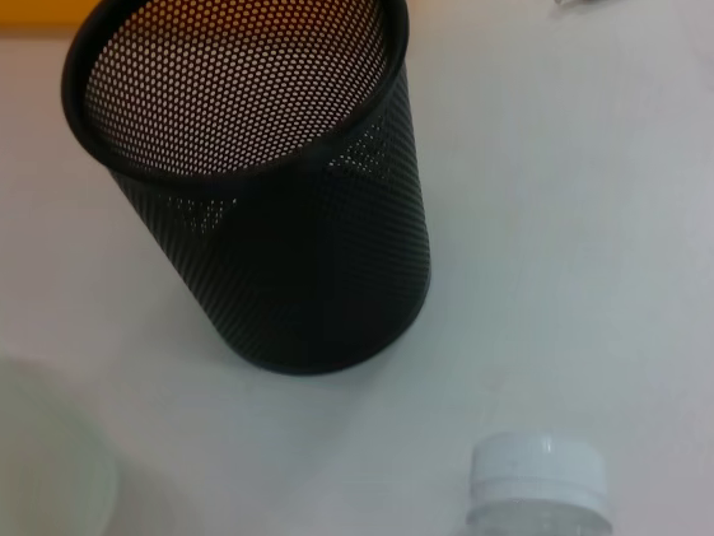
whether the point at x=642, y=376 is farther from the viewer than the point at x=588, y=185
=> no
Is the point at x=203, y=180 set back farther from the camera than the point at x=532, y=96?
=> no
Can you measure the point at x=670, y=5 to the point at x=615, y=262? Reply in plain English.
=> From the point at x=670, y=5 to the point at x=615, y=262 it is 4.6 inches.
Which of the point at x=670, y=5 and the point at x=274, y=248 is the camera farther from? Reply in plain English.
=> Of the point at x=670, y=5 and the point at x=274, y=248, the camera is farther from the point at x=670, y=5.
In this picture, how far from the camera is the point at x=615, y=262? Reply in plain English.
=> The camera is separated from the point at x=615, y=262 by 9.9 inches.
